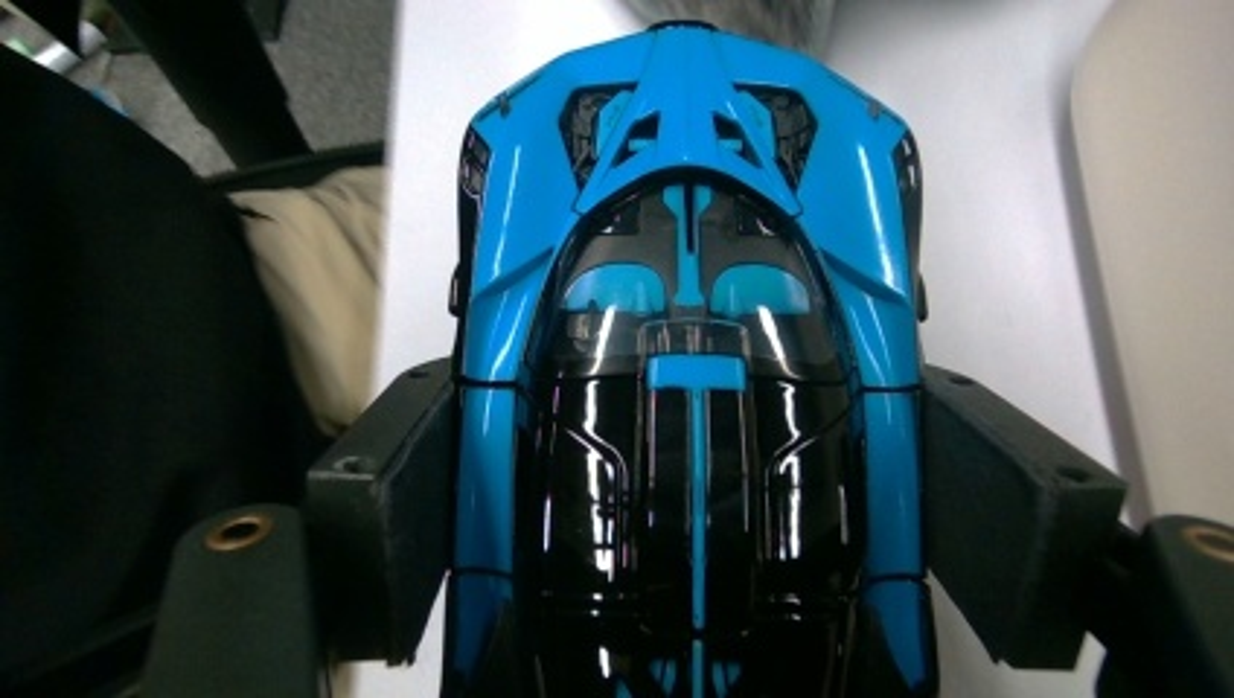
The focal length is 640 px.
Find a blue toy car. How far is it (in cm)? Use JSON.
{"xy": [688, 301], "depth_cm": 7.9}
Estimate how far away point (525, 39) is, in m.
0.197
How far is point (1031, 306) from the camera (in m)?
0.160
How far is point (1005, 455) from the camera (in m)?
0.068
